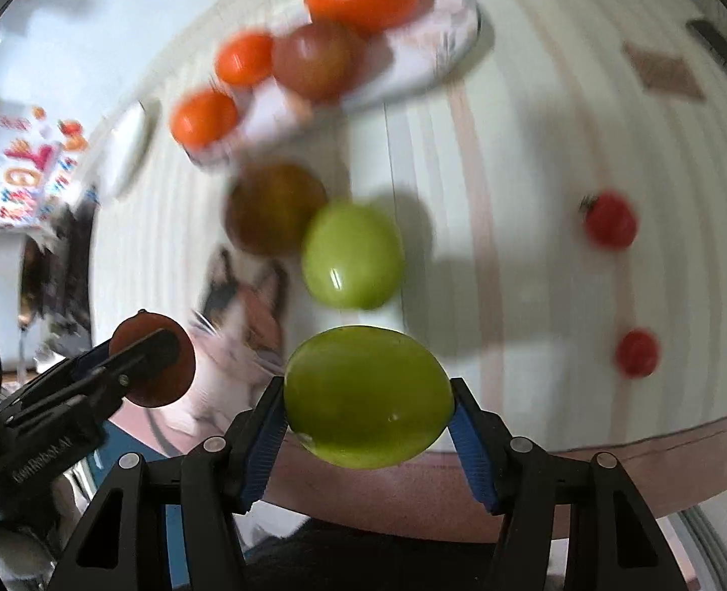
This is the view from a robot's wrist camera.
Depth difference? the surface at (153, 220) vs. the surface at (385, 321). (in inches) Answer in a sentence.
My estimate is 4.8 inches.

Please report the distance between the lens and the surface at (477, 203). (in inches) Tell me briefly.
Depth: 6.5 inches.

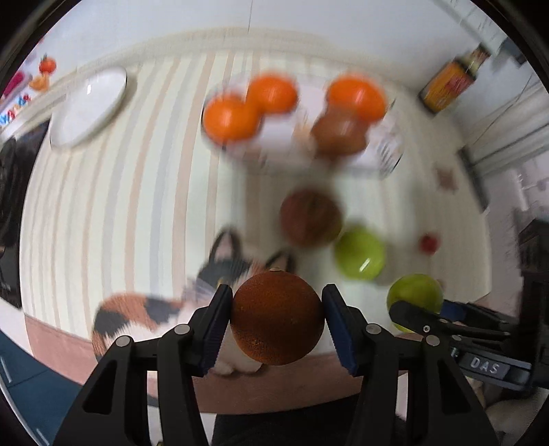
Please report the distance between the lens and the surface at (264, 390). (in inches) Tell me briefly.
Depth: 8.0 inches.

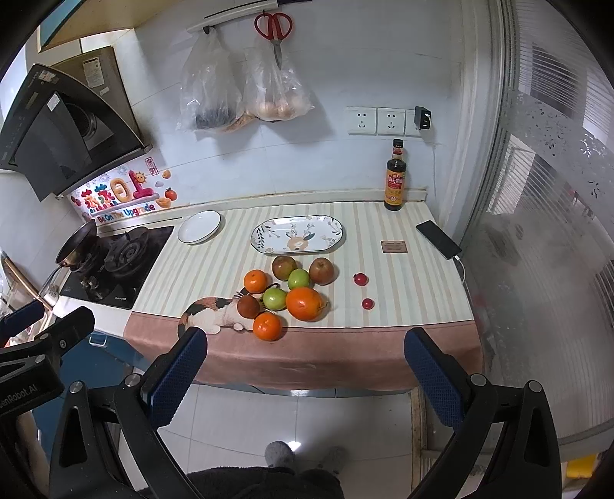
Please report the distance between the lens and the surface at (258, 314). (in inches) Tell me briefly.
Depth: 21.8 inches.

